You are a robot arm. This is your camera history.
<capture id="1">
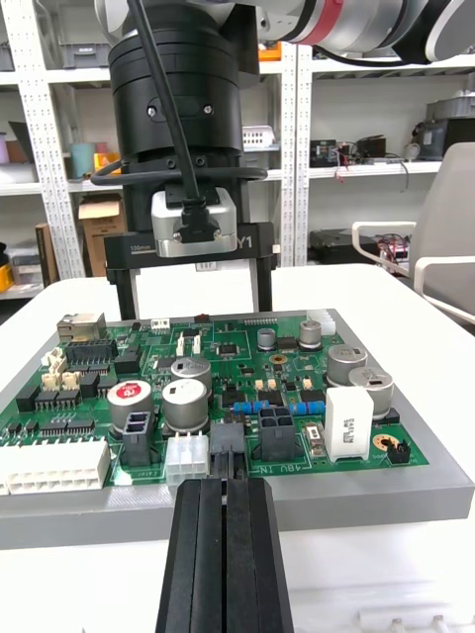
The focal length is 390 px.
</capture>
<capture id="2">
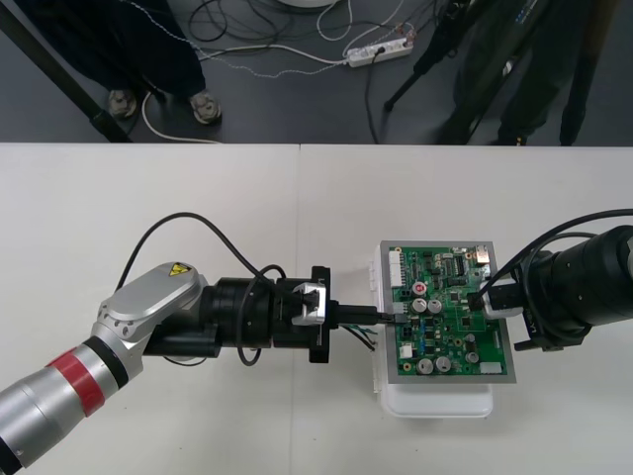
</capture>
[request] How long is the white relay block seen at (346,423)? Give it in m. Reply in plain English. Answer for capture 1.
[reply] The object referred to as the white relay block seen at (346,423) is roughly 0.026 metres long.
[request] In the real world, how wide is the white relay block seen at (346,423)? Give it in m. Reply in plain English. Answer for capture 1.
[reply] The white relay block seen at (346,423) has a width of 0.016 metres.
